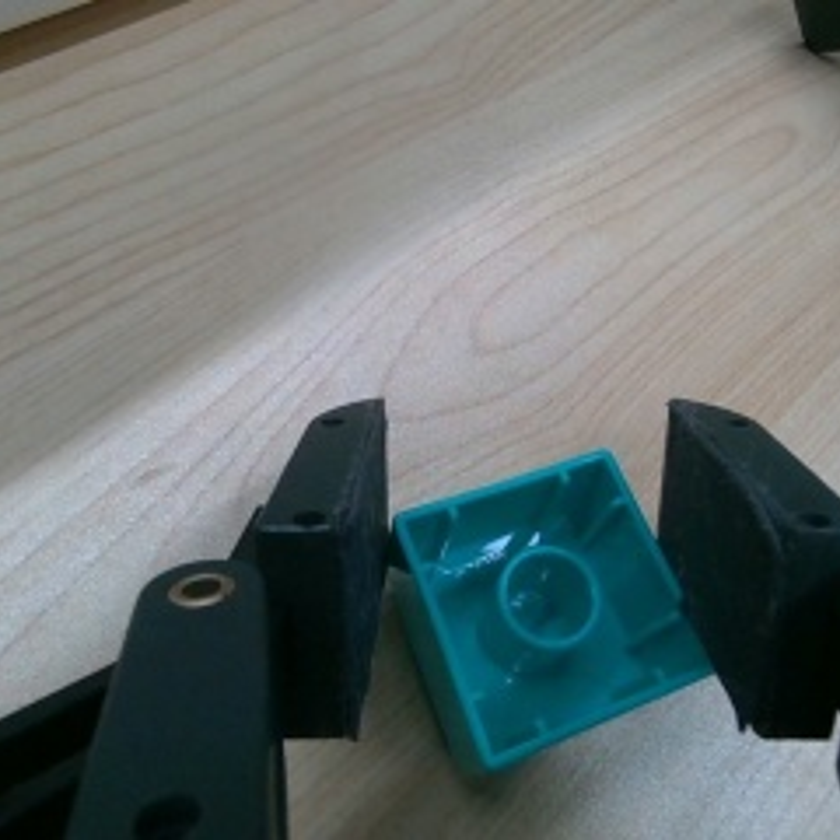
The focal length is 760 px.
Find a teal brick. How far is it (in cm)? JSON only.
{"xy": [554, 603], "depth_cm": 8.8}
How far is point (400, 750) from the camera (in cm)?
10.4
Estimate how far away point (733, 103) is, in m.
0.181
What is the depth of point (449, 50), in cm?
17.3
